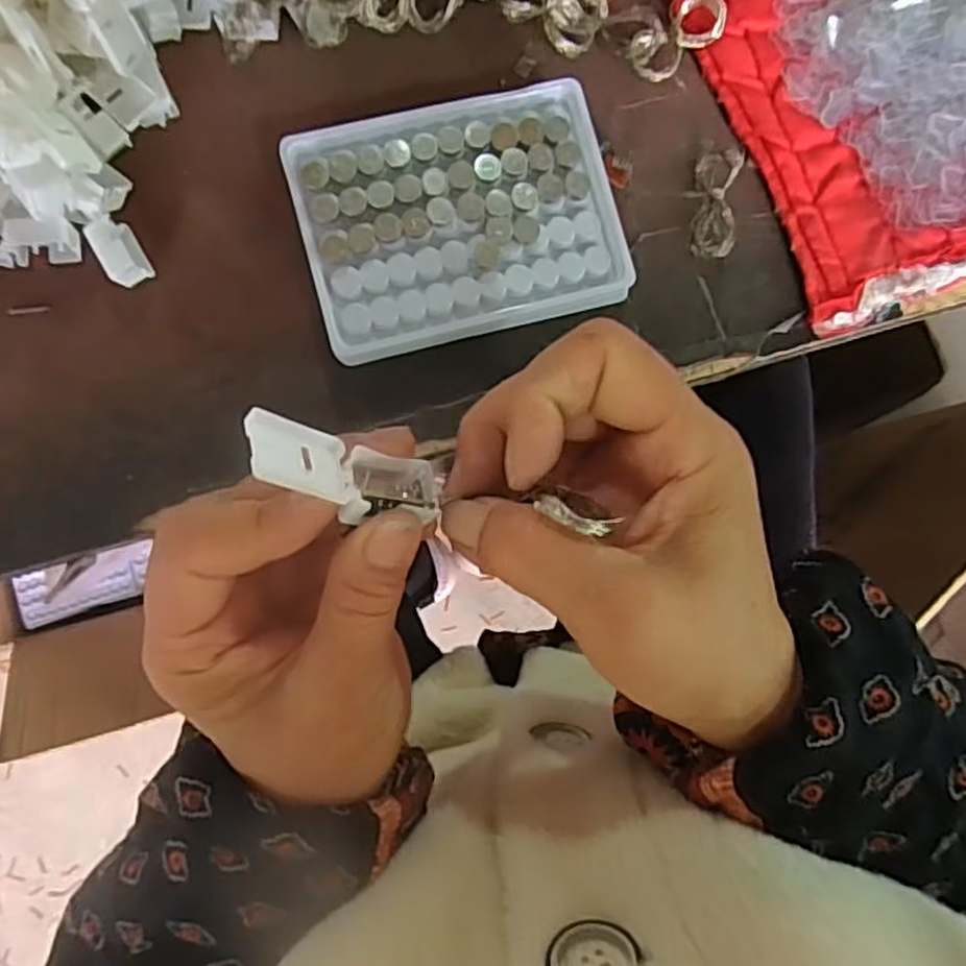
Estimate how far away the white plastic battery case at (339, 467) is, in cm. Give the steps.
Opposite edges: (249, 449), (439, 509)
Physical size ≈ 5.1 cm
Size in the image = √((439 − 249)² + (509 − 449)²) = 199 px
Focal length ≈ 740 px
Distance = focal length × physical size ÷ size in the image = 740 × 5.1 ÷ 199 = 19.0 cm
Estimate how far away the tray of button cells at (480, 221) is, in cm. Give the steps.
Opposite edges: (306, 255), (609, 181)
Physical size ≈ 13.4 cm
Size in the image = √((609 − 306)² + (255 − 181)²) = 312 px
Distance = focal length × physical size ÷ size in the image = 740 × 13.4 ÷ 312 = 31.8 cm
